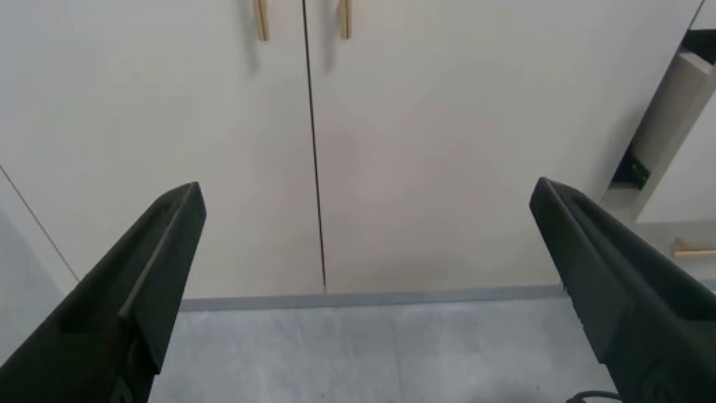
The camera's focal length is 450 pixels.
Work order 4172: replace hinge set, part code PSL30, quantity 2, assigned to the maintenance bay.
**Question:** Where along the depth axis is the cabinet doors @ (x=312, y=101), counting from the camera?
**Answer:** Around 49.9 cm.

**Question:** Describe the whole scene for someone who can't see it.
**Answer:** A gripper with two black fingers faces a pair of closed, pale cabinet doors with gold-coloured handles near the top. At the right, a drawer appears to be pulled partly open. The floor below is grey, and a bit of dark cable shows near the bottom right.

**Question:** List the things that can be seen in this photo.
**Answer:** There are pale cabinet doors with gold-coloured handles, a partly open drawer, a grey floor, a bit of dark cable and two black gripper fingers.

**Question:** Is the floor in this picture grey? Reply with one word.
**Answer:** Yes

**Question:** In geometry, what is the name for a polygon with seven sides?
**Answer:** A polygon with seven sides is called a heptagon.

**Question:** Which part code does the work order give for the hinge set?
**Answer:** Part code PSL30

